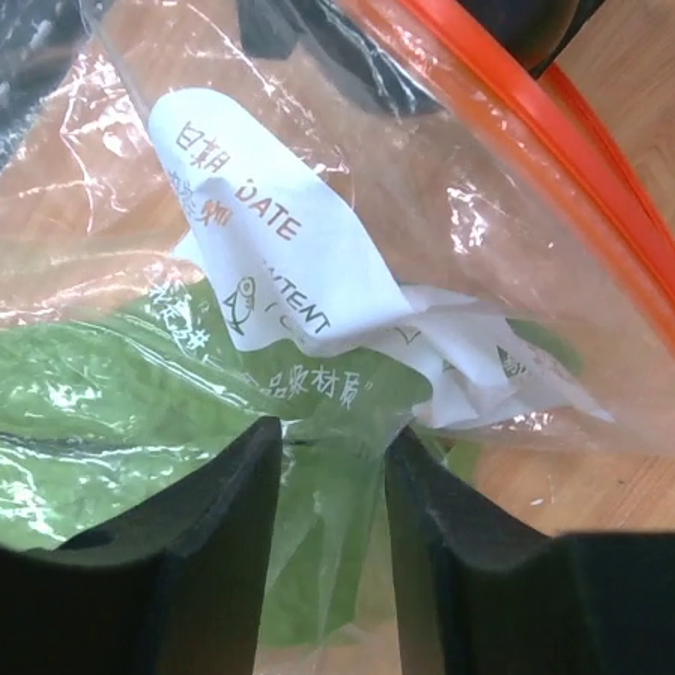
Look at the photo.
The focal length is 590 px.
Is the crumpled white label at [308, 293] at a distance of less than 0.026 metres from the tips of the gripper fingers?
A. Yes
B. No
B
